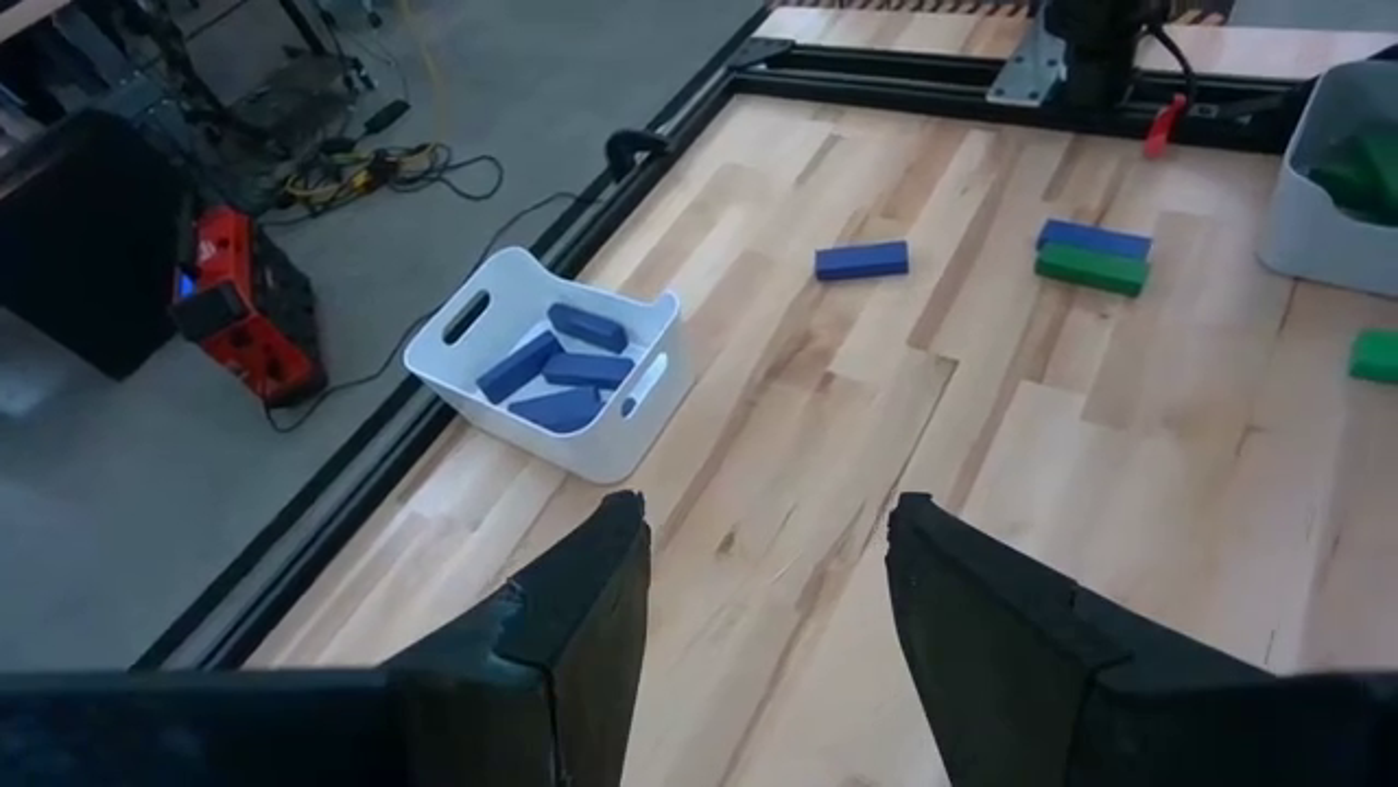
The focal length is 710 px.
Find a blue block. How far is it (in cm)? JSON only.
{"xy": [881, 259], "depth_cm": 57.5}
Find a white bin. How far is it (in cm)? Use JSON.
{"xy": [512, 285], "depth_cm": 60.3}
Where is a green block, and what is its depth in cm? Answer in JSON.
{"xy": [1088, 269], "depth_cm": 51.7}
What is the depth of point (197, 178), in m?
2.50
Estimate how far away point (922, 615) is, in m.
0.09
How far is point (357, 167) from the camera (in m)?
2.70
